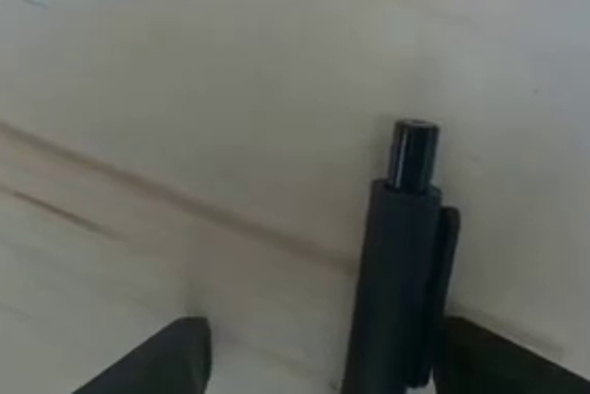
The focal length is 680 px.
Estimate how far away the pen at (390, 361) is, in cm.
10.1
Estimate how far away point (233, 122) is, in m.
0.091
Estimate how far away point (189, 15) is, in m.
0.087
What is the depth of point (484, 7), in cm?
8.7
